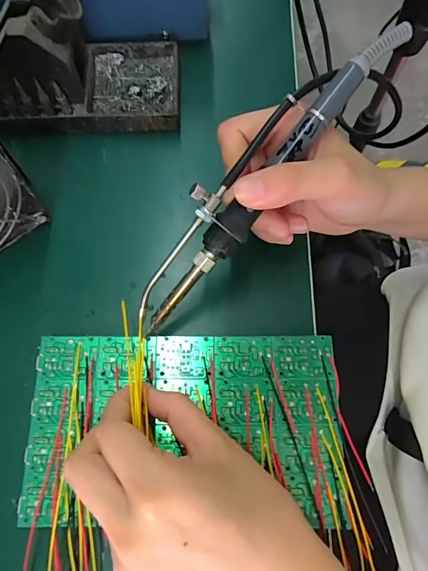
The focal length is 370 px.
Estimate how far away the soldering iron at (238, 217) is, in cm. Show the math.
Opposite edges: (397, 24), (145, 334)
True span parallel to the image plane ≈ 21.2 cm
Span in pixels = sqrt((397 - 145)^2 + (334 - 24)^2) = 400 px
Distance = focal length * true span / span in pixels = 370 * 21.2 / 400 = 19.6 cm
